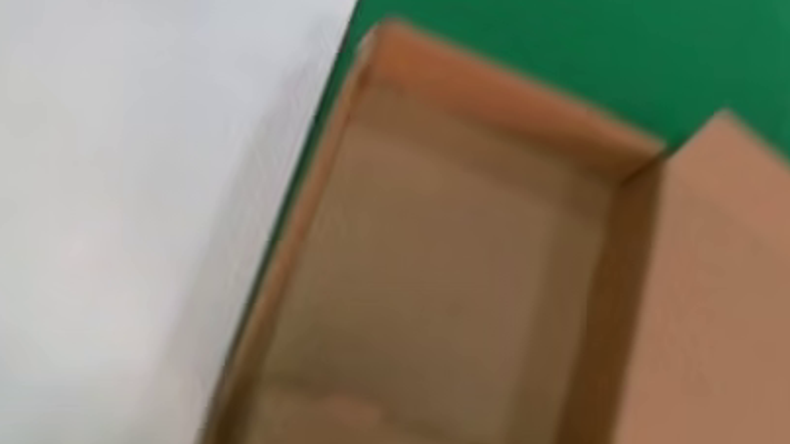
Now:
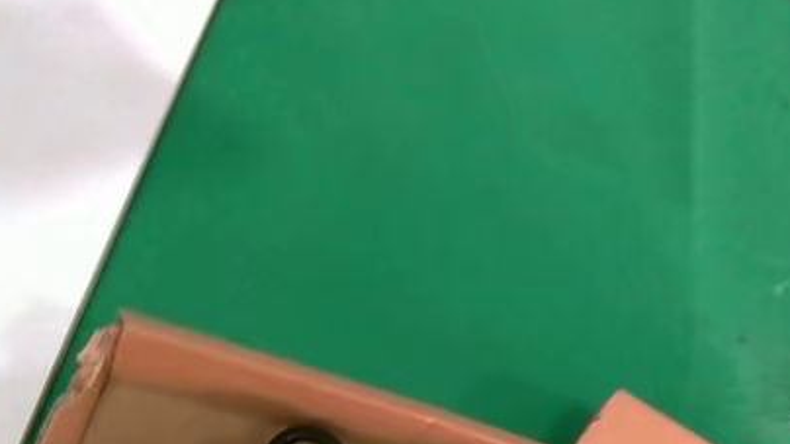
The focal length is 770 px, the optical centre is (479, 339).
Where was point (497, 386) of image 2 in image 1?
[629, 114]
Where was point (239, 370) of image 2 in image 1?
[456, 65]
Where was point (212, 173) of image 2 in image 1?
out of view
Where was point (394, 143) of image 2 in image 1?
out of view
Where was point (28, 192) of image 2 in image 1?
out of view
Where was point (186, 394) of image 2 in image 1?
[414, 90]
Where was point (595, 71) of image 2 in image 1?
out of view
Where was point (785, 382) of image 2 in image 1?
out of view
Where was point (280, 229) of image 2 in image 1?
out of view
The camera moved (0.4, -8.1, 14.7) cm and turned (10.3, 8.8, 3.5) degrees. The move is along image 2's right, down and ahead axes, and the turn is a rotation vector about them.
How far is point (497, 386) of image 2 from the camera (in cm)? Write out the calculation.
Match in image 1: (629, 114)
Lens distortion: small
Corrected for the turn = (629, 114) rotated by (-10.3, -8.8, -3.5) degrees = (496, 256)
Shift in y = 256 - 386 = -130 px
Pixels from centre = 256 - 339 = -83 px
Depth = (focal length * move down - pixels from centre * move ahead) / shift = (770 * (-8.1) - (-83) * 14.7) / (-130) = (-6237 - (-1220.1)) / (-130) = -5016.9 / (-130) = 38.6 cm
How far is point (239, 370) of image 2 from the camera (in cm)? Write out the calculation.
Match in image 1: (456, 65)
Lens distortion: small
Corrected for the turn = (456, 65) rotated by (-10.3, -8.8, -3.5) degrees = (328, 215)
Shift in y = 215 - 370 = -155 px
Pixels from centre = 215 - 339 = -124 px
Depth = (focal length * move down - pixels from centre * move ahead) / shift = (770 * (-8.1) - (-124) * 14.7) / (-155) = (-6237 - (-1822.8)) / (-155) = -4414.2 / (-155) = 28.5 cm
